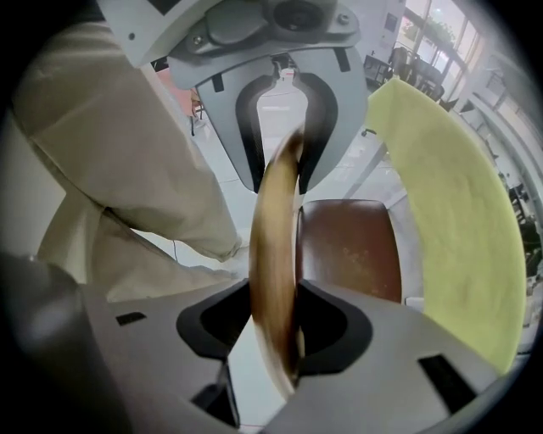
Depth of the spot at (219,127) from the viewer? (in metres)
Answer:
Approximately 0.078 metres.
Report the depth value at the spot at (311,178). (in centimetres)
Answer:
Approximately 10.8 centimetres.
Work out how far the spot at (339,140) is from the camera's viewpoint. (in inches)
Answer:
Approximately 2.9 inches.
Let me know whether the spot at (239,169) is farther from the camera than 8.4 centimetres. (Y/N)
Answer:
Y.
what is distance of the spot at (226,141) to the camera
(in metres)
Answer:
Approximately 0.087 metres.
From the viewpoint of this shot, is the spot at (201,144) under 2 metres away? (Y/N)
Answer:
Y.
